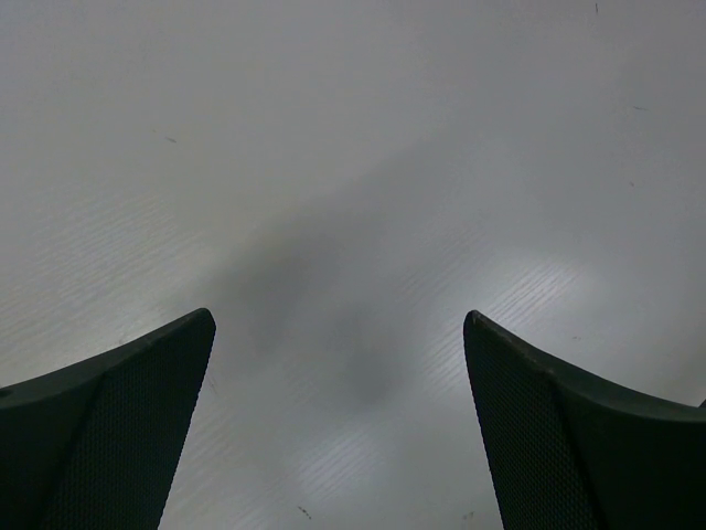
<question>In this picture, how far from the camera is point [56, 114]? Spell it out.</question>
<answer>Twenty-six centimetres</answer>
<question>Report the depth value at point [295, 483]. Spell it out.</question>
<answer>Twenty-eight centimetres</answer>
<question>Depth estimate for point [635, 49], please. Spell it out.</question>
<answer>Thirty-nine centimetres</answer>
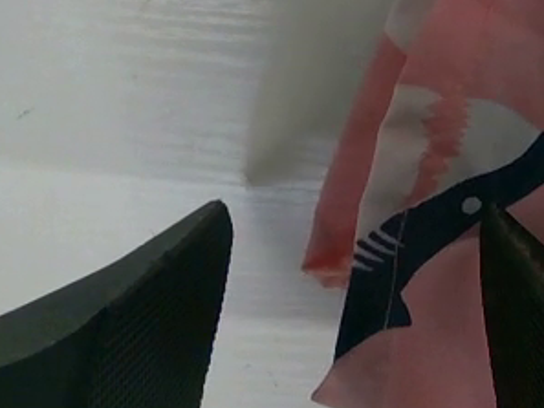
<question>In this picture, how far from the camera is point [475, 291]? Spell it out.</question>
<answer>Sixteen centimetres</answer>
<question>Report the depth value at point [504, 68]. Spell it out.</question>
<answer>Fourteen centimetres</answer>
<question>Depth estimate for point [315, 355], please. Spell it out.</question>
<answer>Nineteen centimetres</answer>
